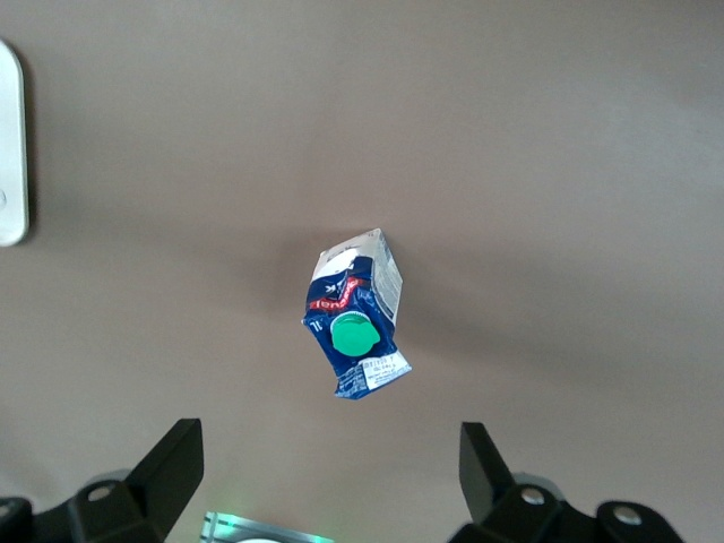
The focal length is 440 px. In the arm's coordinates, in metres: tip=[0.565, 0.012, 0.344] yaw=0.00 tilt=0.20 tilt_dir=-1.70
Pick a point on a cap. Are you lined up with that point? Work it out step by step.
Cap: pixel (355, 334)
Spot straight below the gripper: (355, 267)
Error right in the image ~ 0.001 m
Error up in the image ~ -0.031 m
Image right, in the arm's axes = (cos(yaw), sin(yaw)) = (cos(0.00), sin(0.00)) = (1.000, 0.000)
Image up, in the arm's axes = (-sin(yaw), cos(yaw)) = (0.000, 1.000)
Move = error right * image right + error up * image up = 0.001 * (1.000, 0.000) + (-0.031) * (0.000, 1.000) = (0.001, -0.031) m
New position = tip + move = (0.565, 0.012) + (0.001, -0.031) = (0.566, -0.019) m
Distance to move = sqrt(0.001**2 + (-0.031)**2) = 0.031 m
Lined up (within 0.02 m)? 0.031 >= 0.02, so no
